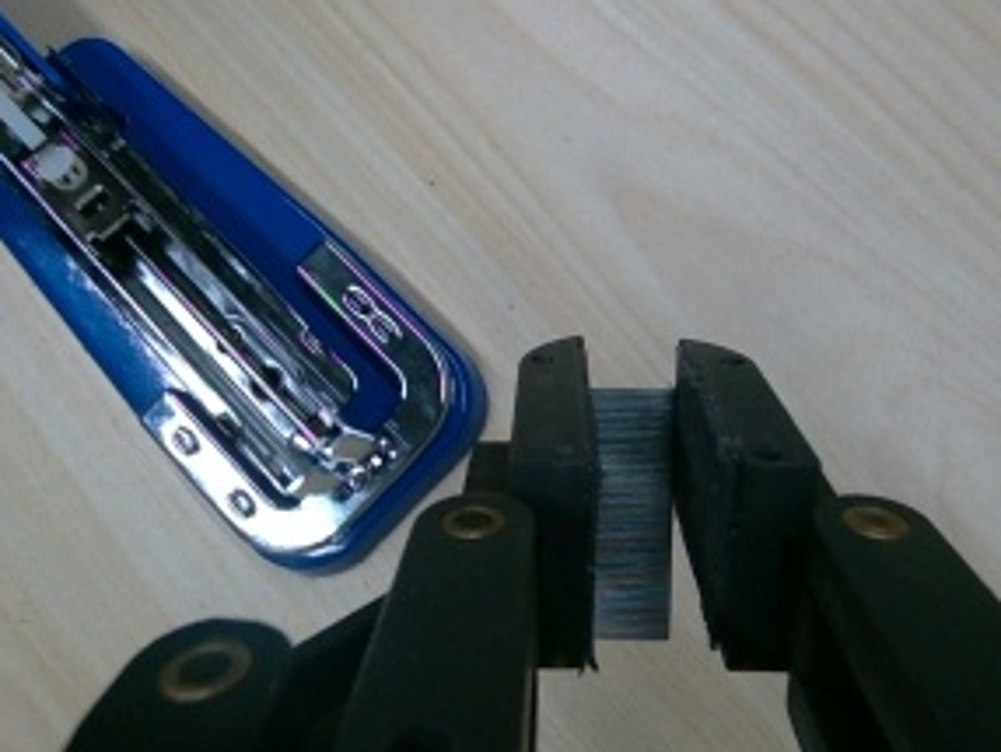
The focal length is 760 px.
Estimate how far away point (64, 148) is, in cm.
15.0
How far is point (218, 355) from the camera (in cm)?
15.6
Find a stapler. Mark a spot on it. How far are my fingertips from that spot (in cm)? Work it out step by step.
Where the fingertips would meet: pixel (626, 400), depth ≈ 11.2 cm
Stapler: pixel (246, 372), depth ≈ 15.5 cm
Ahead = object depth - fingertip depth = 15.5 - 11.2 = 4.3 cm
Right of the fingertips ≈ -7.4 cm
Down from the fingertips ≈ -0.3 cm
Distance = sqrt(ahead^2 + right^2 + down^2) = sqrt(4.3^2 + (-7.4)^2 + (-0.3)^2) = 8.6 cm
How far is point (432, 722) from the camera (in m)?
0.049
